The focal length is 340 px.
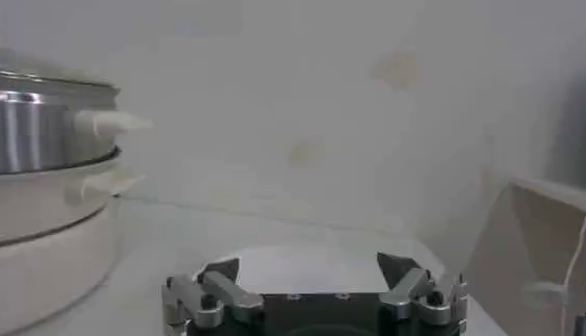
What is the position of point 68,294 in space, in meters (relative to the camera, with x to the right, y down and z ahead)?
(-0.222, 0.125, 0.327)

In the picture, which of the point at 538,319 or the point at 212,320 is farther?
the point at 538,319

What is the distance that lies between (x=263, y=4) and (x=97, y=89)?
14.66 inches

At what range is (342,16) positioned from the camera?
2.012 ft

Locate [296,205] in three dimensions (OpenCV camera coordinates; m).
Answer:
(0.006, 0.075, 0.673)

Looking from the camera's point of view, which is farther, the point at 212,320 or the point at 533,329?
the point at 533,329

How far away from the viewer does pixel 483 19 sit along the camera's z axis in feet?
2.025

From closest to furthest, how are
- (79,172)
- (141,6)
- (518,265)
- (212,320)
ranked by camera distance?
1. (212,320)
2. (79,172)
3. (141,6)
4. (518,265)

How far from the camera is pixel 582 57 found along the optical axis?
63.2 cm

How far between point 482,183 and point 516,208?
0.094 metres

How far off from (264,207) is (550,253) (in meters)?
0.595

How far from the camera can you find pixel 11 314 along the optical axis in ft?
0.931

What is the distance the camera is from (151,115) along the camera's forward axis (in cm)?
64.5

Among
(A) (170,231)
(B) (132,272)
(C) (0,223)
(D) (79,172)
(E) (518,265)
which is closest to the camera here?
(C) (0,223)

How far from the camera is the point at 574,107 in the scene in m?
0.647

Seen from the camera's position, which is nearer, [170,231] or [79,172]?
[79,172]

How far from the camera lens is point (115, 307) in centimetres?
35.1

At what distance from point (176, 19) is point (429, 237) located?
0.641 meters

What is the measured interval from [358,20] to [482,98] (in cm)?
27.6

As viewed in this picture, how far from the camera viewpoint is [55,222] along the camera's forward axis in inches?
11.84

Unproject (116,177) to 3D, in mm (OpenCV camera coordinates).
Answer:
(-178, 10, 341)

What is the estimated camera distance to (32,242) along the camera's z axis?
0.949ft

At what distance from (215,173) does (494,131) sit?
54.6cm
